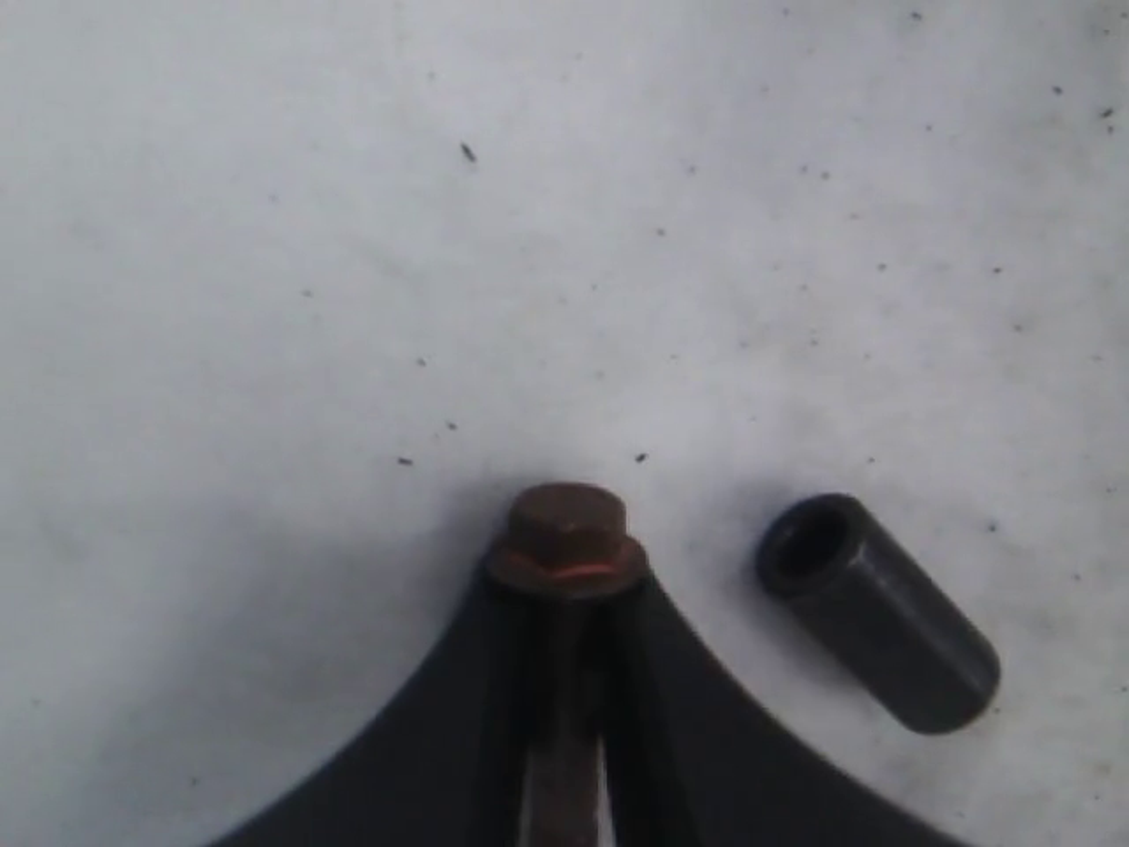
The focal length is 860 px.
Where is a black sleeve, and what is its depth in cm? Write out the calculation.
Pixel: (877, 613)
Opposite edges: (781, 515), (979, 714)
Span in pixels = sqrt((979 - 781)^2 + (714 - 515)^2) = 281 px
Real span ≈ 3.7 cm
Distance = focal length * real span / span in pixels = 860 * 3.7 / 281 = 11.3 cm
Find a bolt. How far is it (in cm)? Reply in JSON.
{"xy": [565, 528], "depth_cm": 9.6}
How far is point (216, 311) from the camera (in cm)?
9.6
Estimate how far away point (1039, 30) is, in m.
0.109
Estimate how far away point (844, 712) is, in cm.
12.7
